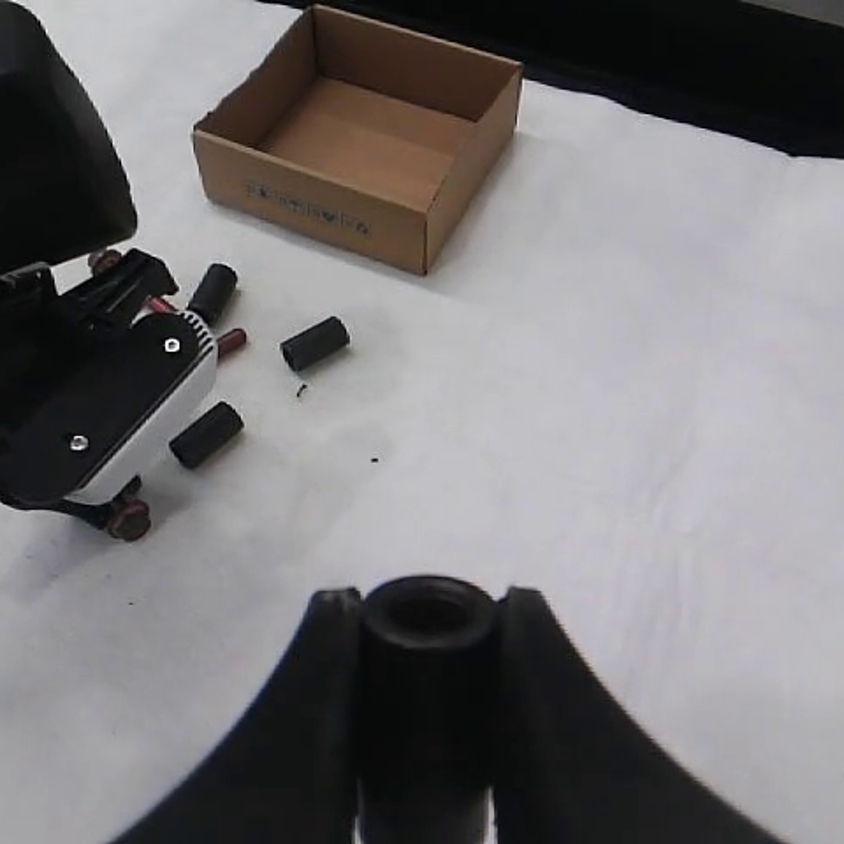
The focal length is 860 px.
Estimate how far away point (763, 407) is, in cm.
43.2
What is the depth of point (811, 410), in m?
0.432
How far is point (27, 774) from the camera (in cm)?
34.1
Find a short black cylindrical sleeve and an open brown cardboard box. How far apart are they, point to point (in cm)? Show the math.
Short black cylindrical sleeve: at (422, 695), depth ~ 10.0 cm
Open brown cardboard box: at (317, 204), depth ~ 46.5 cm
Gap across the image ~ 14.4 cm
Depth gap = 46.5 - 10.0 = 36.5 cm
Total distance = sqrt(gap across the image**2 + depth gap**2) = sqrt(14.4**2 + 36.5**2) = 39.2 cm
